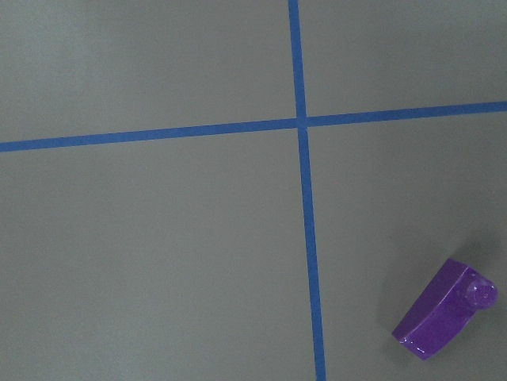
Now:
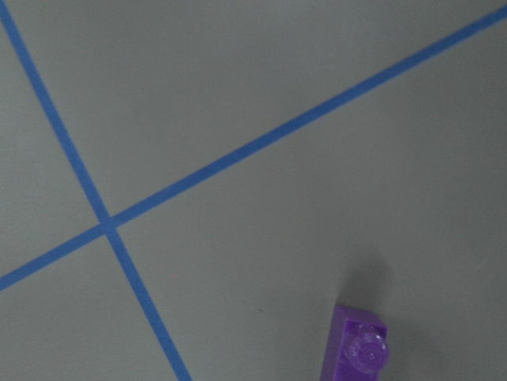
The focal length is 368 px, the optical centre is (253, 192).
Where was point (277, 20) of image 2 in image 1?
[502, 21]
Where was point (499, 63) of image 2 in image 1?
out of view
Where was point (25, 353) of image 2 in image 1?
[199, 190]
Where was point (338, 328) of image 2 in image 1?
[454, 271]
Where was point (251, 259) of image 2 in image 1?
[400, 195]
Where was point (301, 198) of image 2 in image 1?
[459, 167]
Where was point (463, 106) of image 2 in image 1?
out of view
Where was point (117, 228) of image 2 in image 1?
[308, 128]
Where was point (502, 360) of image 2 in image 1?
out of view
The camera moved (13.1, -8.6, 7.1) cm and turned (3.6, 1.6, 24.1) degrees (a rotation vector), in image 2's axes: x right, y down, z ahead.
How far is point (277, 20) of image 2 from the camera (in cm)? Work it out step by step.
In image 1: (502, 21)
Lens distortion: small
Corrected for the turn = (502, 21) rotated by (-3.6, -1.6, -24.1) degrees = (398, -29)
Parallax in x = 398 - 277 = 121 px
Pixels from centre = 398 - 253 = 145 px
Depth = (focal length × move right - pixels from centre × move ahead) / parallax = (368 × 13.1 - 145 × 7.1) / 121 = (4820.8 - 1029.5) / 121 = 3791.3 / 121 = 31.3 cm
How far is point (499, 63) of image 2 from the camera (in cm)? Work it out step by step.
In image 1: out of view, so can't triangulate
Depth ≈ 30.3 cm
